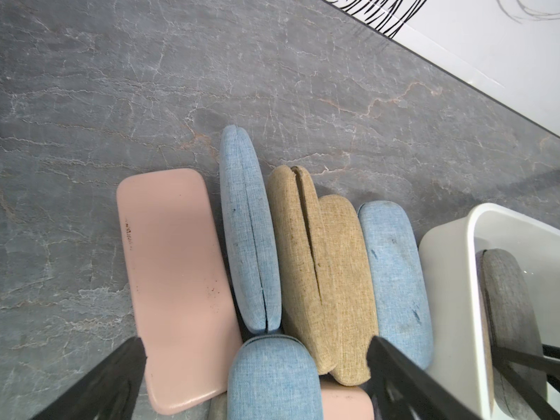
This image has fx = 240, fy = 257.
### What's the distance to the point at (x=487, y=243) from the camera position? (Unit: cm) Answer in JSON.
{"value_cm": 32.7}

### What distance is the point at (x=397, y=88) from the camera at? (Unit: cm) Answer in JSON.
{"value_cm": 38.7}

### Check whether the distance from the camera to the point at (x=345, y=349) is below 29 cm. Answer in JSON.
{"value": true}

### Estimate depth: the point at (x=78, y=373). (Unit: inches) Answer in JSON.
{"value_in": 6.0}

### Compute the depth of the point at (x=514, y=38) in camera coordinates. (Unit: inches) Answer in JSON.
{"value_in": 17.4}

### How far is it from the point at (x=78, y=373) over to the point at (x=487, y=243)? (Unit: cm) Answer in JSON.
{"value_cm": 44.8}

